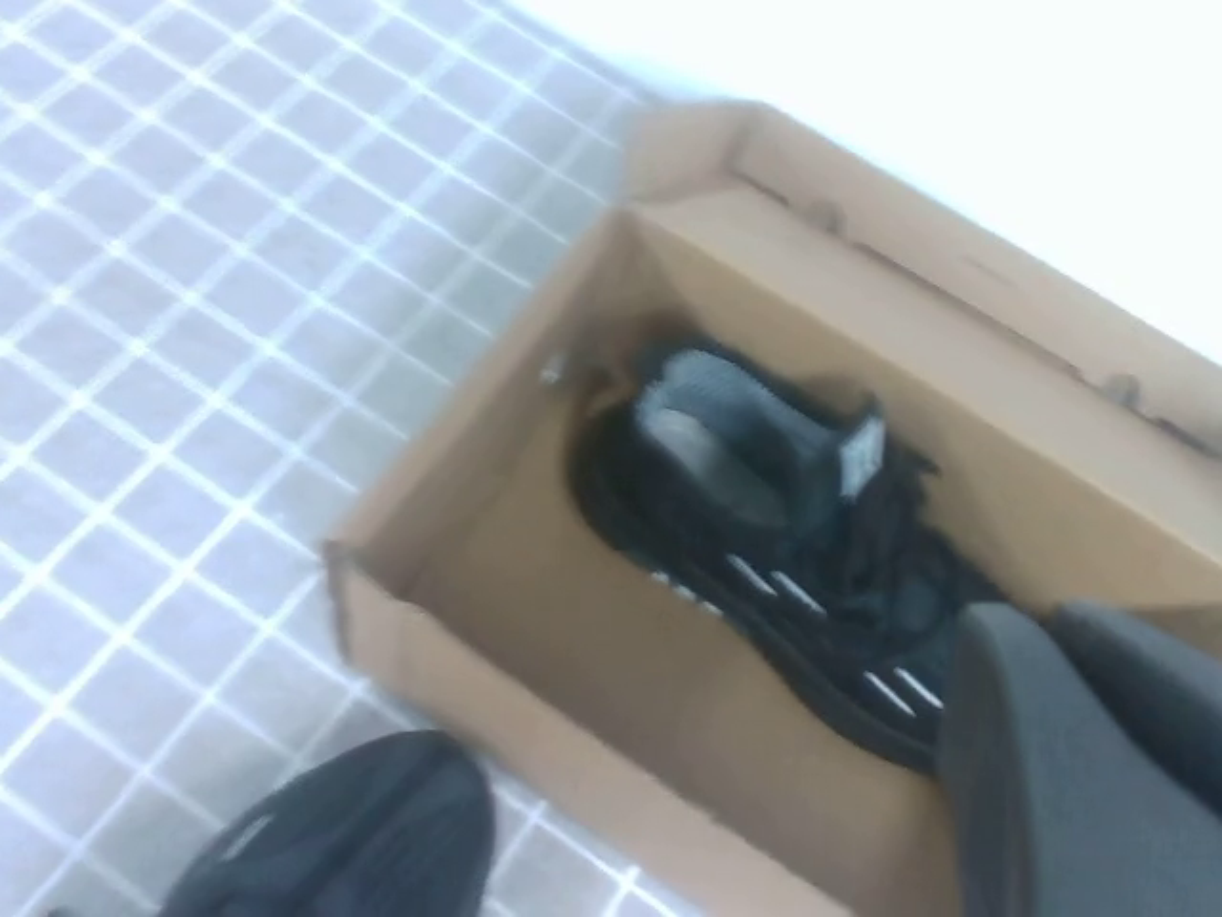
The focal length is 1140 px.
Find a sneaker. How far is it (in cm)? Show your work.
Location: (766, 505)
Endpoints: (731, 625), (886, 436)
Apparent size = sqrt((886 - 731)**2 + (625 - 436)**2) = 244 px
Real size ~ 11.4 cm
Depth = focal length * real size / apparent size = 1140 * 11.4 / 244 = 53.3 cm
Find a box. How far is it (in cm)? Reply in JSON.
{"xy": [1066, 421], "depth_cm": 53.5}
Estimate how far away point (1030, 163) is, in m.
0.613
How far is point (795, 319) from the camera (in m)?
0.522
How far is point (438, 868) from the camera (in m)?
0.446
